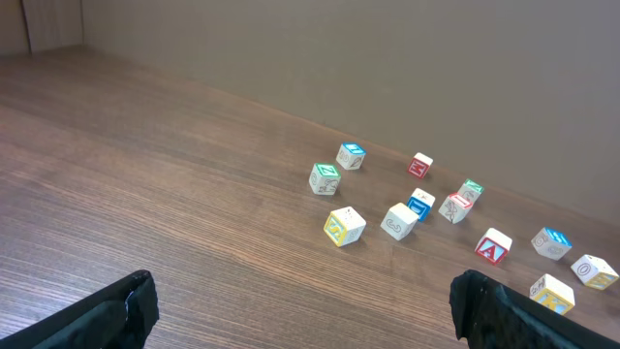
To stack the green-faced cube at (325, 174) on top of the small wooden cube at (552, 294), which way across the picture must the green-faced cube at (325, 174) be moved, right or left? right
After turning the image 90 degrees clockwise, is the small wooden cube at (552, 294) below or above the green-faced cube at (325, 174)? below
